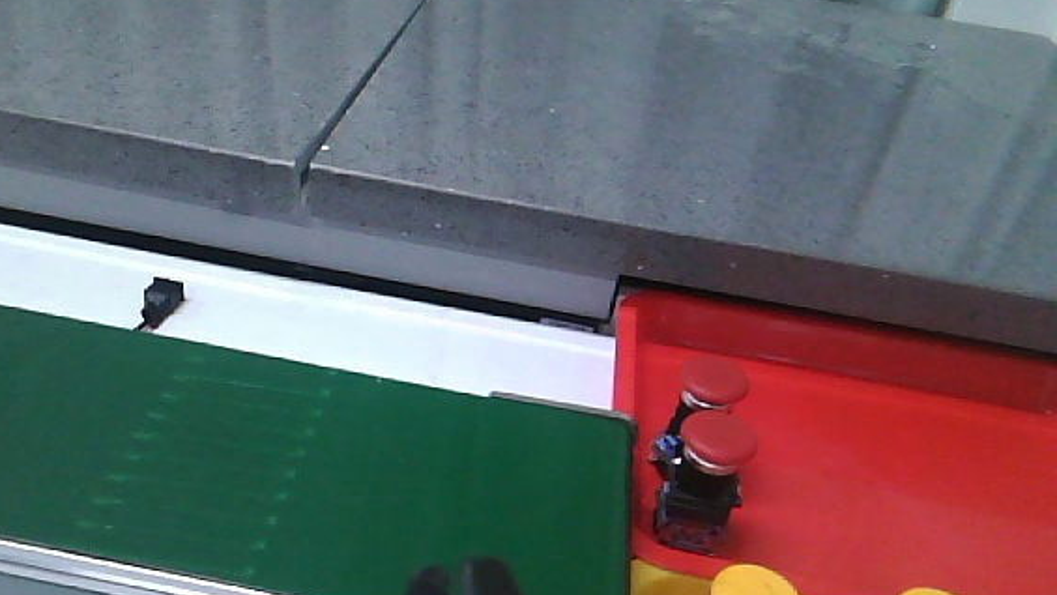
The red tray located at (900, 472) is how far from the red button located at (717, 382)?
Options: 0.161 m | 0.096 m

0.161 m

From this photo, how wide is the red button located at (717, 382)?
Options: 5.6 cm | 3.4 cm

3.4 cm

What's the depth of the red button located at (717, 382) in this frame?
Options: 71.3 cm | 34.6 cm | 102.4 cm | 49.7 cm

49.7 cm

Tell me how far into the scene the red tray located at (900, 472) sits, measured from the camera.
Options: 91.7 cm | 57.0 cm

57.0 cm

